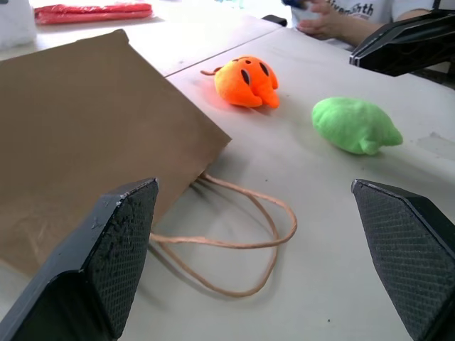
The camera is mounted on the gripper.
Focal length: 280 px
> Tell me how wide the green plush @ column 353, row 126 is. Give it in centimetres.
Just about 6.2 centimetres.
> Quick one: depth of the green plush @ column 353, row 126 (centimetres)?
That's 29.9 centimetres.
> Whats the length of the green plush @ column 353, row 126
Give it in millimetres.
I'd put the green plush @ column 353, row 126 at 111 millimetres.
